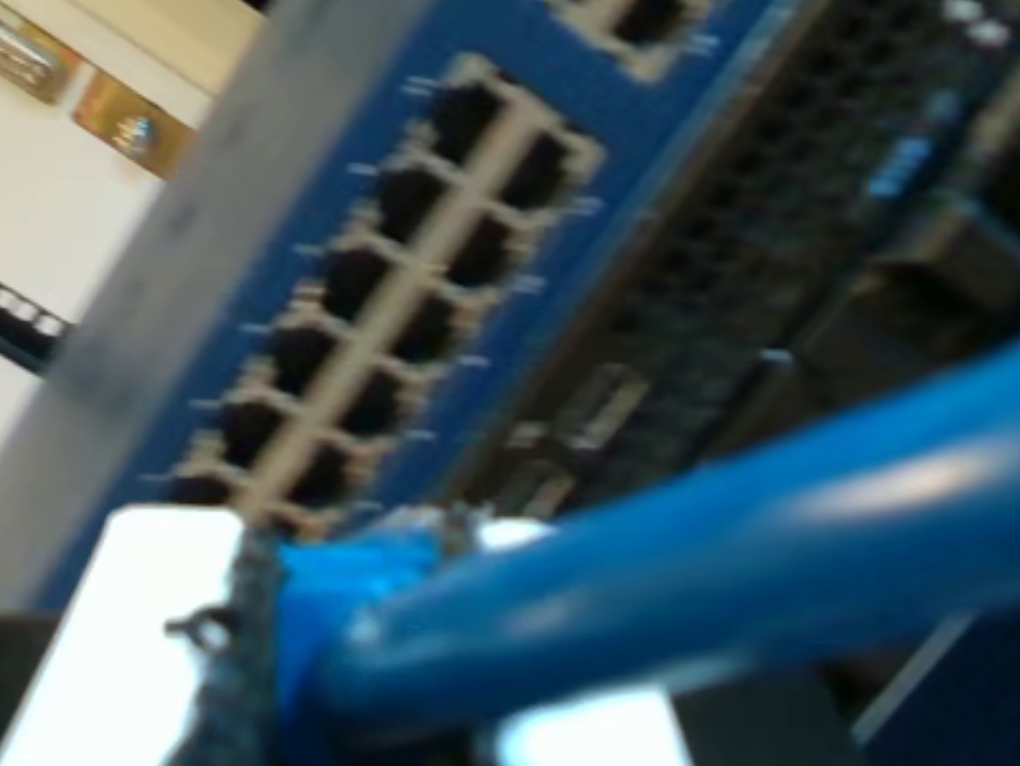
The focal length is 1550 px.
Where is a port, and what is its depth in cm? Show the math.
Position in the image: (408, 197)
Edge pixels: (386, 237), (421, 169)
Span in the image = sqrt((421 - 386)^2 + (237 - 169)^2) = 76 px
True span ≈ 1.2 cm
Depth = focal length * true span / span in the image = 1550 * 1.2 / 76 = 24.5 cm
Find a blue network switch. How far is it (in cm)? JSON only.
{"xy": [441, 141], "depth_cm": 24.0}
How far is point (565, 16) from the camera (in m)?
0.235
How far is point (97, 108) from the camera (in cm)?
276.2
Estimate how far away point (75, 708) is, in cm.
8.4
